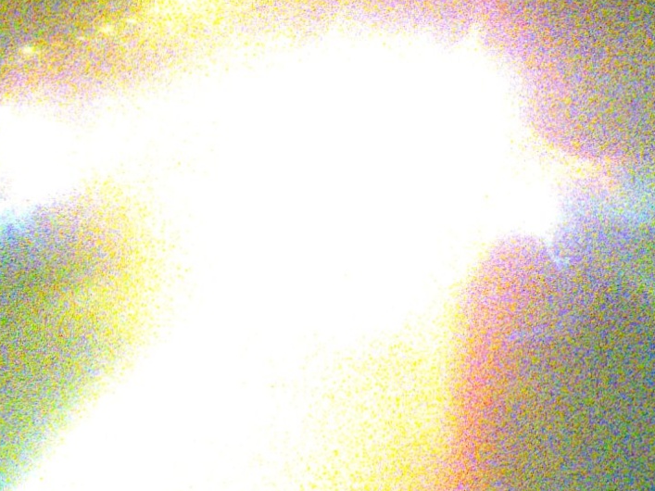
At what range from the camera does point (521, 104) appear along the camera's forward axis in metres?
30.4

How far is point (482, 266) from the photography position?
30365 mm

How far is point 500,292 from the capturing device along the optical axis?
30.4 metres

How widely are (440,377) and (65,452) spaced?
17.3 m

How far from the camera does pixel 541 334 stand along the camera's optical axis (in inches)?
1183

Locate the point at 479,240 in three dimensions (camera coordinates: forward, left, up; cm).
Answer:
(3029, -145, 4)

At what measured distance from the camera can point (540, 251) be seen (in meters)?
30.3

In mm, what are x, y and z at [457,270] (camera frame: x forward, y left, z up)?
(30310, -1239, -244)

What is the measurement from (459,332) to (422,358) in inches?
17.2

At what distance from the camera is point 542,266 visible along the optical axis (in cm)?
3032

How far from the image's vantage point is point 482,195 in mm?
30356

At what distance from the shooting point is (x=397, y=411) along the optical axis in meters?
30.3

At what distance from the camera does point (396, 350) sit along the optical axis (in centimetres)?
3039

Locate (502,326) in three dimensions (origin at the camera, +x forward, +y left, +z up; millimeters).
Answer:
(30401, -1677, -774)
